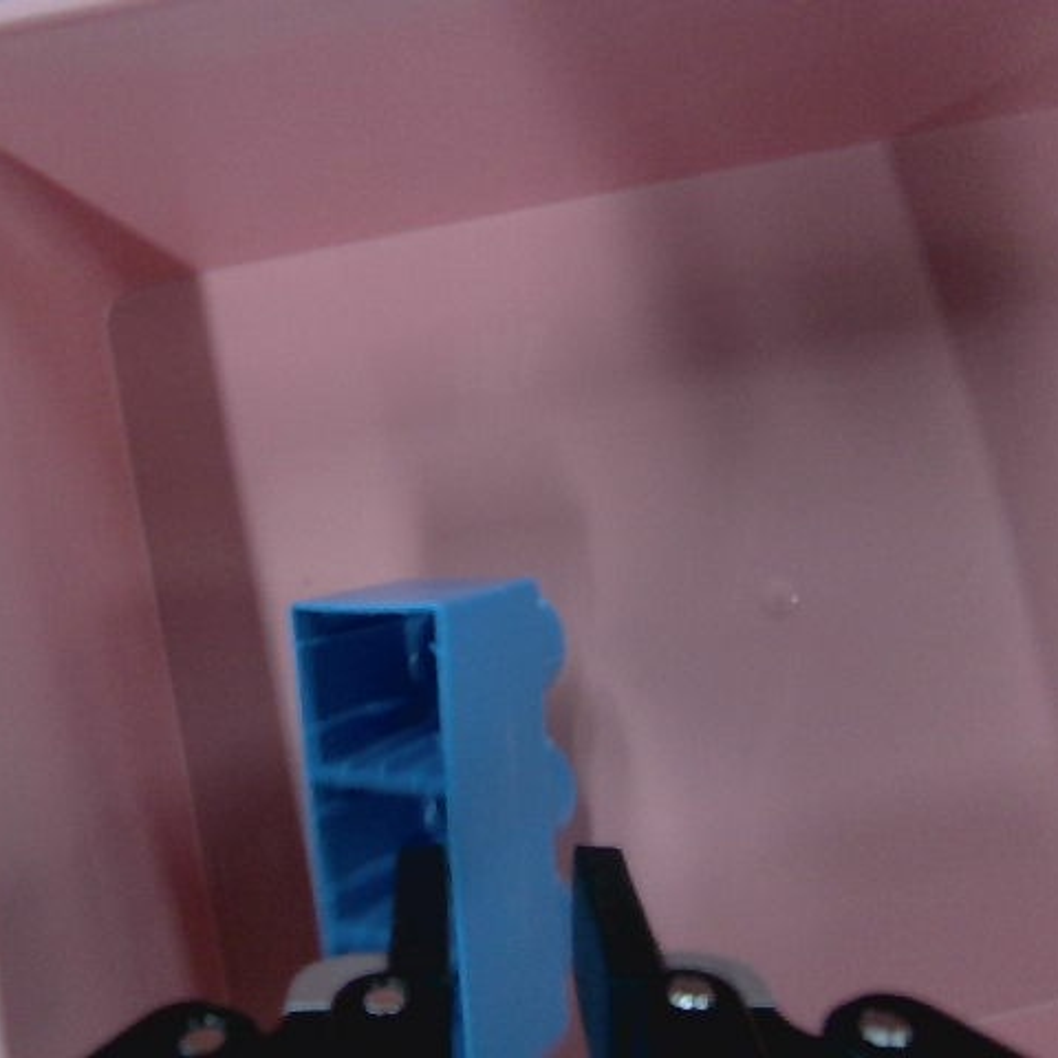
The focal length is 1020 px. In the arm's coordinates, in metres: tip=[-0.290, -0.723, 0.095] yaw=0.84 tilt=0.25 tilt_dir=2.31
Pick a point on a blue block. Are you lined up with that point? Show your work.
Blue block: pixel (448, 818)
Going straight down, the gripper lands at: (510, 872)
Error right in the image ≈ -0.011 m
Error up in the image ≈ 0.011 m
Image right, in the arm's axes = (cos(yaw), sin(yaw)) = (cos(0.84), sin(0.84)) = (0.667, 0.745)
Image up, in the arm's axes = (-sin(yaw), cos(yaw)) = (-0.745, 0.667)
Move = error right · image right + error up · image up = -0.011 · (0.667, 0.745) + 0.011 · (-0.745, 0.667) = (-0.016, -0.001) m
Goal = tip + move = (-0.290, -0.723) + (-0.016, -0.001) = (-0.306, -0.724) m
Length of the move = √((-0.016)² + (-0.001)²) = 0.016 m
Lined up (within 0.02 m)? 0.016 < 0.02, so yes
